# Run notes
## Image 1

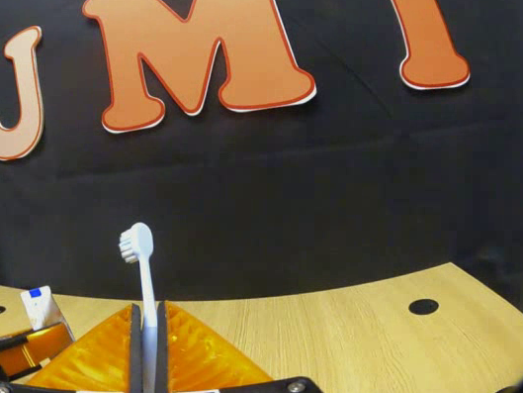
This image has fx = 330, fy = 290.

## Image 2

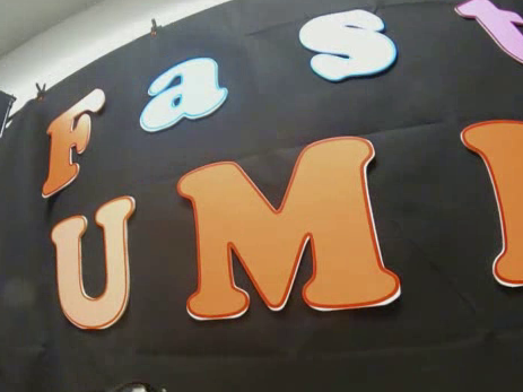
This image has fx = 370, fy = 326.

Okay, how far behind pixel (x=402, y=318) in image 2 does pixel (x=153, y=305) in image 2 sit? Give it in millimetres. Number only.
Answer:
155
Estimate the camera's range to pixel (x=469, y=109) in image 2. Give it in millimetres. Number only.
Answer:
522
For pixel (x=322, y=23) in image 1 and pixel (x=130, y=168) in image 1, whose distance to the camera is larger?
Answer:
pixel (x=130, y=168) in image 1
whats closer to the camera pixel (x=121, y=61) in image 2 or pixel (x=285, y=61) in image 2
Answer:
pixel (x=285, y=61) in image 2
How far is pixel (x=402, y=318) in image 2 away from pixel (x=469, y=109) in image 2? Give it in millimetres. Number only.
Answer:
401
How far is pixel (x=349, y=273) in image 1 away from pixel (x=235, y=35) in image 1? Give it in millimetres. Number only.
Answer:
461
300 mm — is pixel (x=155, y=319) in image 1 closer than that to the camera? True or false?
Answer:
True
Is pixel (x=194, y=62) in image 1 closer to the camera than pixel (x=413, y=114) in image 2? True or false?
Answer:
True
